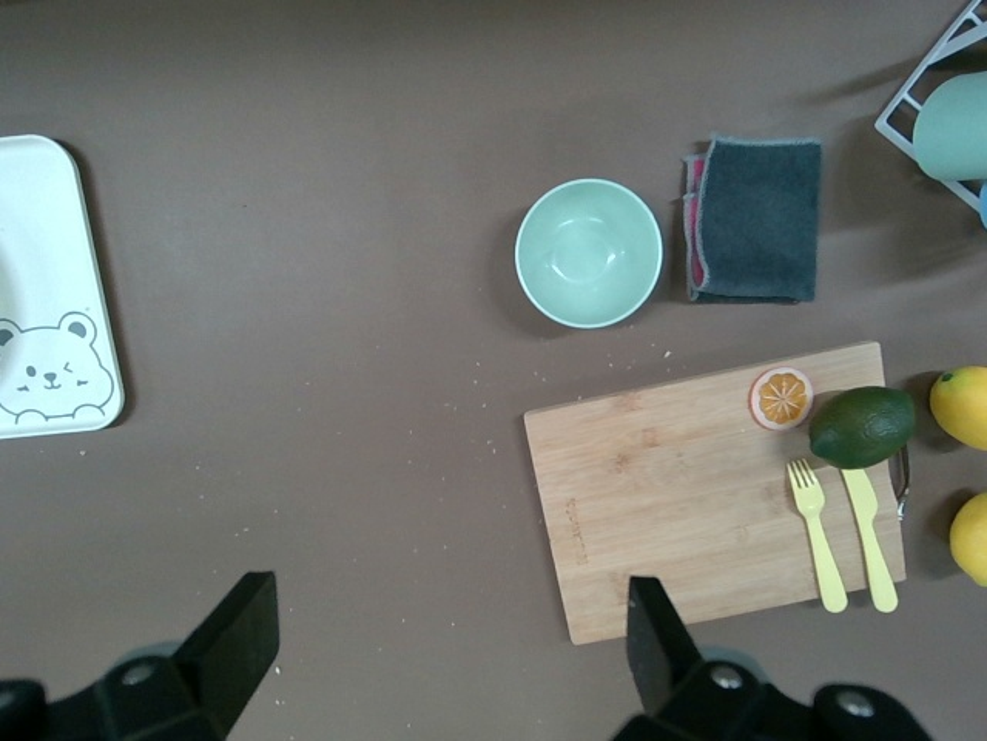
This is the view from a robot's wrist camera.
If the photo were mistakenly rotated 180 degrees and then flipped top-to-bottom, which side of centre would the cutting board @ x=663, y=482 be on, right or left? left
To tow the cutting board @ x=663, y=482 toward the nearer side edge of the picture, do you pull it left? no
